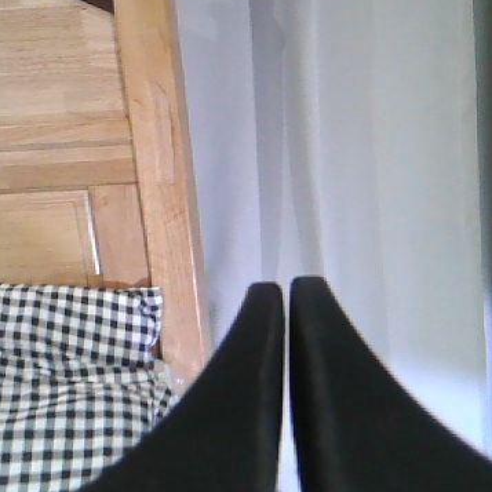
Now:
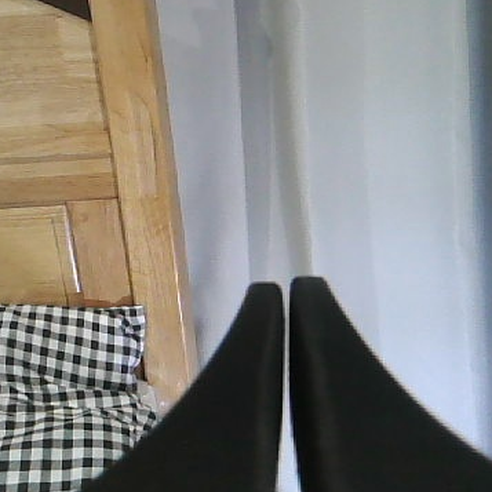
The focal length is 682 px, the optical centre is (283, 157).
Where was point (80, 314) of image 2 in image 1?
[100, 295]
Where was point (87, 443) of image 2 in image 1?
[108, 414]
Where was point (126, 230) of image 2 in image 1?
[144, 215]
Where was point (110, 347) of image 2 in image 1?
[129, 327]
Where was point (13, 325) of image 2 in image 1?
[36, 304]
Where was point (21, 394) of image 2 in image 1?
[44, 369]
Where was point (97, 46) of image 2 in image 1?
[119, 36]
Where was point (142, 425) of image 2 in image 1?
[159, 400]
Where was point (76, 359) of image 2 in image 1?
[96, 336]
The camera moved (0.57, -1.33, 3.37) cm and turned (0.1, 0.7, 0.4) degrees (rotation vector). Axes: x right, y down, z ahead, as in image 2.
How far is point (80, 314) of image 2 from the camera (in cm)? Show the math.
Same point in image 1: (100, 295)
Lens distortion: small
Without the rotation = (100, 295) rotated by (-0.1, -0.7, -0.4) degrees = (92, 298)
Shift in y = 298 − 314 = -16 px
Pixels from centre = 298 − 157 = 141 px
Depth = (focal length × move down − pixels from centre × move ahead) ÷ shift = (682 × (-1.33) − 141 × 3.37) ÷ (-16) = (-907.06 − 475.17) ÷ (-16) = -1382.23 ÷ (-16) = 86.4 cm
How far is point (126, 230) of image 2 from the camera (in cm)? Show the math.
Same point in image 1: (144, 215)
Lens distortion: small
Without the rotation = (144, 215) rotated by (-0.1, -0.7, -0.4) degrees = (136, 217)
Shift in y = 217 − 230 = -13 px
Pixels from centre = 217 − 157 = 60 px
Depth = (focal length × move down − pixels from centre × move ahead) ÷ shift = (682 × (-1.33) − 60 × 3.37) ÷ (-13) = (-907.06 − 202.2) ÷ (-13) = -1109.26 ÷ (-13) = 85.3 cm
